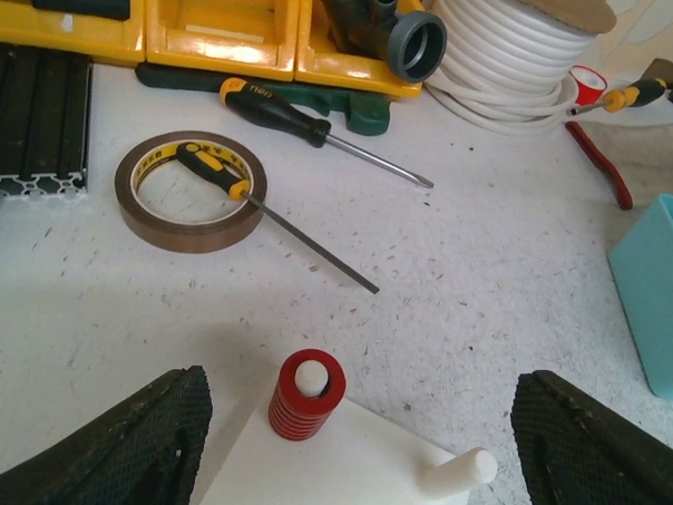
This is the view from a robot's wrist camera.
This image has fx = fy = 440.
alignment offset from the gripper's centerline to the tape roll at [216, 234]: left: 97 mm; down: 44 mm
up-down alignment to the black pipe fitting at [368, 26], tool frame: up: 79 mm
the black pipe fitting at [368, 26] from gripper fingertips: 366 mm
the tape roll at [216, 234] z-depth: 279 mm
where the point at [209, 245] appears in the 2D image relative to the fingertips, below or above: above
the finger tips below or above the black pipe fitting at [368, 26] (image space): below
